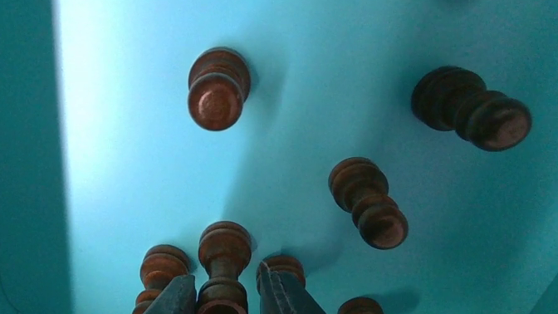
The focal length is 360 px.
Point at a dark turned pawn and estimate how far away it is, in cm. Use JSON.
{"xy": [453, 103], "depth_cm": 8.0}
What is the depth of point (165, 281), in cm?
10.7
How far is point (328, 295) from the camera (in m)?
0.122
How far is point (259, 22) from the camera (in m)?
0.086
